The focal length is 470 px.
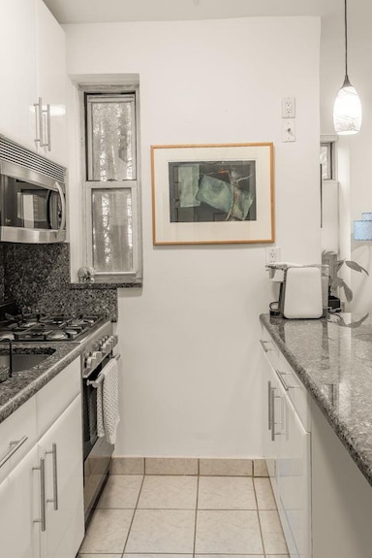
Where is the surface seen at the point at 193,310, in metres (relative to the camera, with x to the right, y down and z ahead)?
(0.04, 0.17, 2.75)

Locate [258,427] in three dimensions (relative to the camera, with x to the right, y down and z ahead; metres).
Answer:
(0.42, 0.85, 2.78)

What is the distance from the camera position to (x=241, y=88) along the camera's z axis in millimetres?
2601

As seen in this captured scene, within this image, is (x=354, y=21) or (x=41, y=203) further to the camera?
(x=354, y=21)

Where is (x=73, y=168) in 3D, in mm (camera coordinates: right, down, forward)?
(-672, -665, 2800)

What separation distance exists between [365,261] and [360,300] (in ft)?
1.28

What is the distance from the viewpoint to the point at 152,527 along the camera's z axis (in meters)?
2.32

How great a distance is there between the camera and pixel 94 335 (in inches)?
89.1

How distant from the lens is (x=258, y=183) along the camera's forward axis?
2.64 metres

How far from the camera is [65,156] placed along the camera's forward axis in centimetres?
263

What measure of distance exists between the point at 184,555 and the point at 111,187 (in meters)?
1.96

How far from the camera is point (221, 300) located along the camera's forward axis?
2729mm

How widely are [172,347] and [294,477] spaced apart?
1.17 m

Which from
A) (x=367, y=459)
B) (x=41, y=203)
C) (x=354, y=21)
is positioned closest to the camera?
(x=367, y=459)

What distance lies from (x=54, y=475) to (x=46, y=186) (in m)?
1.27

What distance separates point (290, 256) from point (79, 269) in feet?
4.04

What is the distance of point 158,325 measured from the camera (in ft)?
9.08

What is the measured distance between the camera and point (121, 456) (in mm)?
2837

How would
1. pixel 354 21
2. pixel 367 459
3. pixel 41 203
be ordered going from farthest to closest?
pixel 354 21 > pixel 41 203 > pixel 367 459

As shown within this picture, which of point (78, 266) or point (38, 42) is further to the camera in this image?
point (78, 266)

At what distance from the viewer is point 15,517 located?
136cm

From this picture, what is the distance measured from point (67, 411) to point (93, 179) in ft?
5.13

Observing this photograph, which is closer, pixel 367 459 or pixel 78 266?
pixel 367 459
